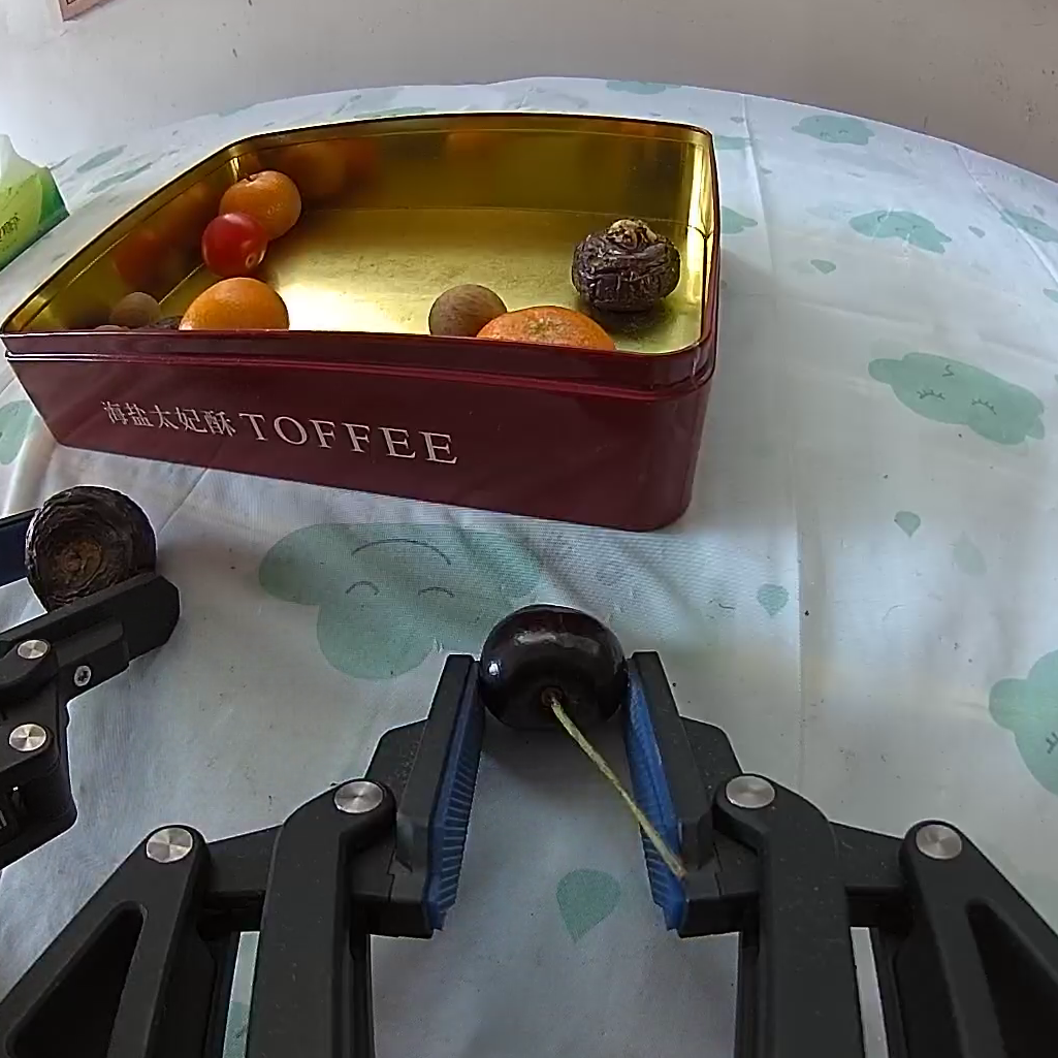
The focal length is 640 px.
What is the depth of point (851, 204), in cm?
29.0
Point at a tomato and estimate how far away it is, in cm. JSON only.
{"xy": [231, 244], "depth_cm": 23.4}
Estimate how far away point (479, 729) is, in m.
0.113
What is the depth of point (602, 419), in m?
0.130
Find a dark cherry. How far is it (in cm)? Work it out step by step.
Position in the image: (541, 649)
Endpoints: (480, 667), (624, 667)
Size in the image = 624 − 480 = 144 px
Physical size ≈ 2.6 cm
Distance from the camera = focal length × physical size / size in the image = 640 × 2.6 / 144 = 11.6 cm
